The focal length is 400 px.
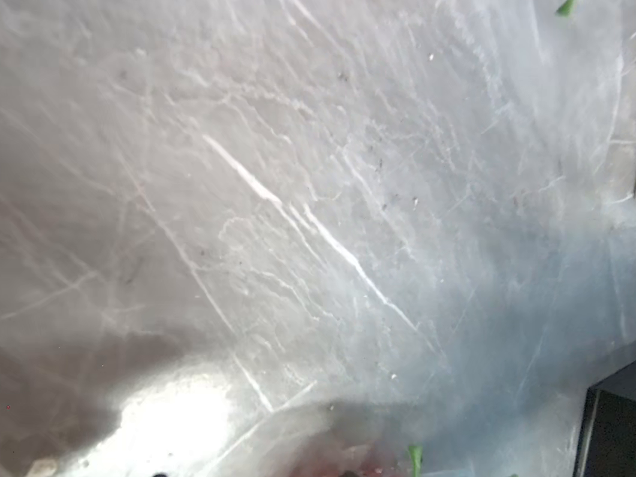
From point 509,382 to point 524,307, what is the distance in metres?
0.042

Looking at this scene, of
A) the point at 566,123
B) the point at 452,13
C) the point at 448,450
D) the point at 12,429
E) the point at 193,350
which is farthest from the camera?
the point at 566,123

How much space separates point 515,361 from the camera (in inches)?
9.90

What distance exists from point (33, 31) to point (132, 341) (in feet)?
0.231

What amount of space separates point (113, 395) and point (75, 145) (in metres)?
0.060

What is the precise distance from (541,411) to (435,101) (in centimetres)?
22.3

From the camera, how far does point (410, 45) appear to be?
16.0 cm

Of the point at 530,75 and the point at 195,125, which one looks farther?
the point at 530,75

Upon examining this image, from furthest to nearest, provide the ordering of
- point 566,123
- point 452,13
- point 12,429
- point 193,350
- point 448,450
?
point 566,123 → point 448,450 → point 452,13 → point 193,350 → point 12,429

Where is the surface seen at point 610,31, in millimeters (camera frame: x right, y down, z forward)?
(169, -113, 276)

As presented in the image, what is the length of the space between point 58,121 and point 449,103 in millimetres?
148

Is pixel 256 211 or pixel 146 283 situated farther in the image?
pixel 256 211

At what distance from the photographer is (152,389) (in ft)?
0.343

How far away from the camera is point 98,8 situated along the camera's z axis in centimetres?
8.8

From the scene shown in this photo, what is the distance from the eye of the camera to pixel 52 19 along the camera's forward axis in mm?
82

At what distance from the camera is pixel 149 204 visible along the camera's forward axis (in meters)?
0.100

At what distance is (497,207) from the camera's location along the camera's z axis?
21.6 cm

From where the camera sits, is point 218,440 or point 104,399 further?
point 218,440

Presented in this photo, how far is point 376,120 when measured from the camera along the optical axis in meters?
0.152

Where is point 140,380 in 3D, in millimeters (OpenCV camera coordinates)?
(-49, 36, 102)

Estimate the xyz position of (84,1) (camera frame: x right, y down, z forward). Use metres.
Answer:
(-0.052, -0.049, 0.086)

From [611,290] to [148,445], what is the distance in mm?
362

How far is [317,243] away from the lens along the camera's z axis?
140mm
